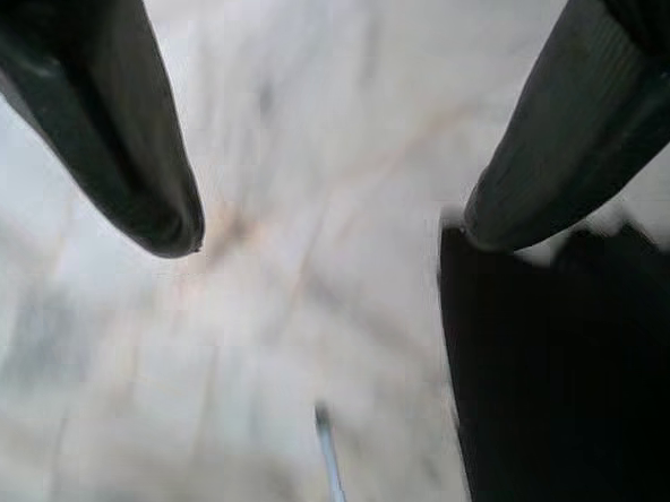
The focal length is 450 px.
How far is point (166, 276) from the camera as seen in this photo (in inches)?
30.90

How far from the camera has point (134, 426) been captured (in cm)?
89.3

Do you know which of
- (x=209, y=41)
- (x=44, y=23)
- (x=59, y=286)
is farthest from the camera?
(x=59, y=286)

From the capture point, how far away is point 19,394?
0.857m

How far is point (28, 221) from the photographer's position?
0.763 metres

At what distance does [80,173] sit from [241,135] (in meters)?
0.659

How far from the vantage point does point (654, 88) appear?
6.6 cm

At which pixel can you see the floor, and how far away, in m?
[310,244], 0.774 m

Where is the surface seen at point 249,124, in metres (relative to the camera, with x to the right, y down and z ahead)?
(-0.130, -0.190, 0.691)

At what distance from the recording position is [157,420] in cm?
88.8

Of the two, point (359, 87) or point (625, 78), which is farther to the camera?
point (359, 87)

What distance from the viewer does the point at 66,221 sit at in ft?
2.492

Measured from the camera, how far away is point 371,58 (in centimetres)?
67.5

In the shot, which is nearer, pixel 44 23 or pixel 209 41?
pixel 44 23

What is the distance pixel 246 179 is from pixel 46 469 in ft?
2.511

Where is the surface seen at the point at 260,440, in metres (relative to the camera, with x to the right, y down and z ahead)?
(-0.153, 0.390, 0.916)

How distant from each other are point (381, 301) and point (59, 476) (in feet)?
2.566

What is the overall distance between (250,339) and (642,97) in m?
0.812
